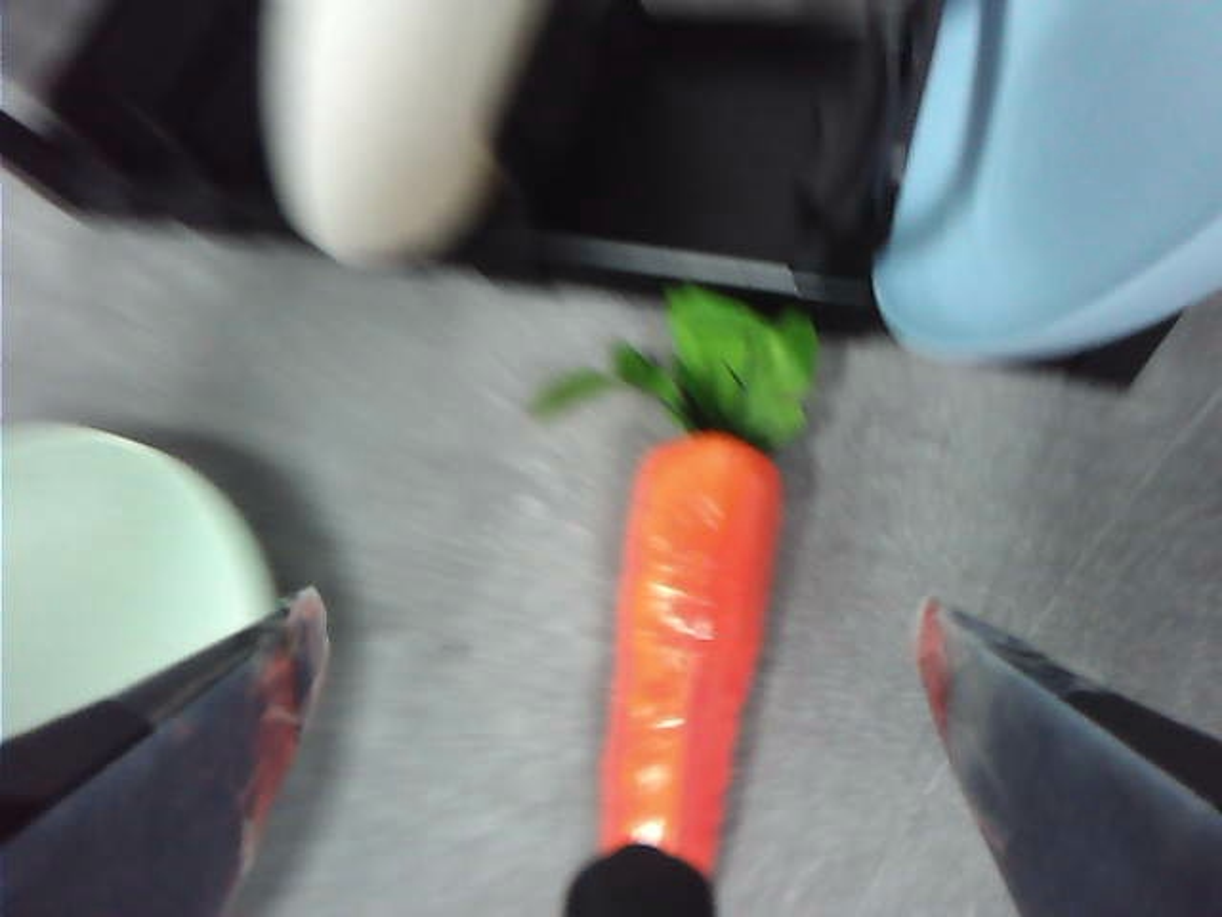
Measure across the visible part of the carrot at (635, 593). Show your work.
True span ≈ 13.6 cm
Edges: (601, 768), (695, 288)
Span in pixels = √((695 − 601)² + (768 − 288)²) = 489 px
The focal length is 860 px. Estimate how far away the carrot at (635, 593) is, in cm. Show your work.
Depth = focal length × true span ÷ span in pixels = 860 × 13.6 ÷ 489 = 23.9 cm
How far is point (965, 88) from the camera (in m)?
0.256
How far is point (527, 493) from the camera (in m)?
0.271
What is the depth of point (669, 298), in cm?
27.9
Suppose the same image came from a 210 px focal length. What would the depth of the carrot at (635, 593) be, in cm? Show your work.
Depth = focal length × true span ÷ span in pixels = 210 × 13.6 ÷ 489 = 5.8 cm
